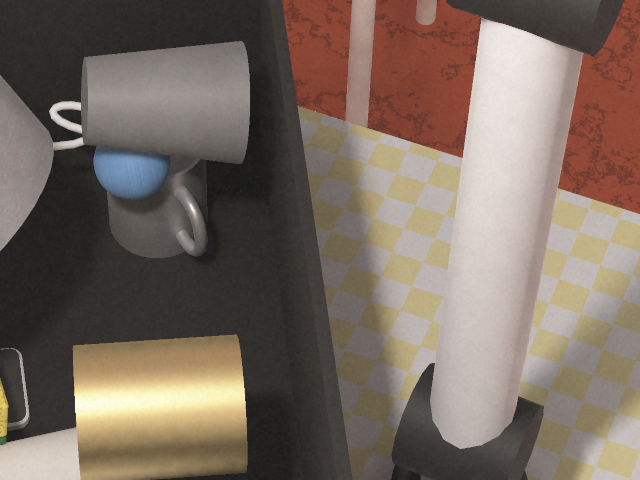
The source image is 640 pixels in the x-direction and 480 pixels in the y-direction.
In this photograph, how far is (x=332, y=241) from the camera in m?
1.653

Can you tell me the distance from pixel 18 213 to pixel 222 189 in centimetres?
35.8

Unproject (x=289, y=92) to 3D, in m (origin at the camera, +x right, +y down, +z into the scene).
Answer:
(-0.021, -0.104, 1.453)

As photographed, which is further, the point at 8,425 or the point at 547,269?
the point at 547,269

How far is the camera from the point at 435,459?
139.6cm

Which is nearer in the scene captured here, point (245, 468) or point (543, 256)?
point (543, 256)

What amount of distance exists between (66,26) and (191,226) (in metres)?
0.183

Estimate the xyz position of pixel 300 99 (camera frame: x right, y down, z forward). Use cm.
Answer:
(-2.7, -19.3, 284.3)

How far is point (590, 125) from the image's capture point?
2828mm

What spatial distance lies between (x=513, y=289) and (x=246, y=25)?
0.445 m

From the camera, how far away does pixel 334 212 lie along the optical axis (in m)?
1.672

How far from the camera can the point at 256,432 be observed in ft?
5.028

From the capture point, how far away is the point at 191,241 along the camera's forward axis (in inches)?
63.37

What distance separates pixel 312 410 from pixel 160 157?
0.243 metres

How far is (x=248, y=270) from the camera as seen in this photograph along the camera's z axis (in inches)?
64.10

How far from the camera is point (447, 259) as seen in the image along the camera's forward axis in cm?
164.4

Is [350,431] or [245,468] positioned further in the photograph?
[350,431]

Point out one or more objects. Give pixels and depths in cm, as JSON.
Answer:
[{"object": "ball", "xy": [130, 172], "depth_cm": 150.9}, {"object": "cup", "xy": [169, 101], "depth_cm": 145.4}]
